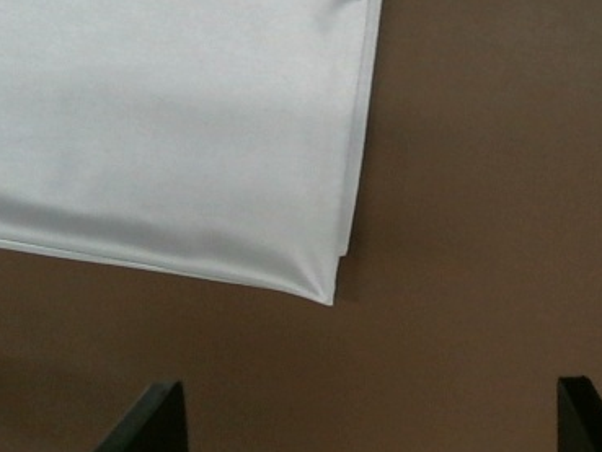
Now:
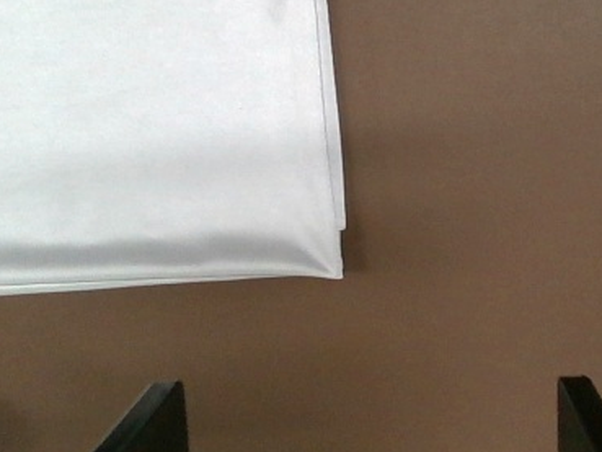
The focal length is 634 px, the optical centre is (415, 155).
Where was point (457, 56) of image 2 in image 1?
[498, 106]
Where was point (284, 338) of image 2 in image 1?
[258, 350]
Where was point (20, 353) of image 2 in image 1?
out of view
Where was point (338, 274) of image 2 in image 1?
[328, 300]
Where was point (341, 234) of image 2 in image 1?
[340, 259]
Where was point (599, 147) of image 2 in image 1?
out of view
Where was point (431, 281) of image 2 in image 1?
[421, 326]
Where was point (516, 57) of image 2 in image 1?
[557, 121]
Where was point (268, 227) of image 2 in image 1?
[268, 236]
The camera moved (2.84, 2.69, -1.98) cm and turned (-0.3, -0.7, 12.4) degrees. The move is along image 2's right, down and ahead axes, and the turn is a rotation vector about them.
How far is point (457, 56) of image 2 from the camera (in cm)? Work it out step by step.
Match in image 1: (498, 106)
Lens distortion: small
Without the rotation = (498, 106) rotated by (0.3, 0.7, -12.4) degrees = (493, 85)
Parallax in x = 493 − 457 = 36 px
Pixels from centre = 493 − 415 = 78 px
Depth = (focal length × move right − pixels from centre × move ahead) ÷ parallax = (634 × 2.84 − 78 × (-1.98)) ÷ 36 = (1800.56 − (-154.44)) ÷ 36 = 1955 ÷ 36 = 54.3 cm
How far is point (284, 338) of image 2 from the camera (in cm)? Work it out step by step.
Match in image 1: (258, 350)
Lens distortion: small
Without the rotation = (258, 350) rotated by (0.3, 0.7, -12.4) degrees = (311, 374)
Parallax in y = 374 − 338 = 36 px
Pixels from centre = 374 − 155 = 219 px
Depth = (focal length × move down − pixels from centre × move ahead) ÷ parallax = (634 × 2.69 − 219 × (-1.98)) ÷ 36 = (1705.46 − (-433.62)) ÷ 36 = 2139.08 ÷ 36 = 59.4 cm
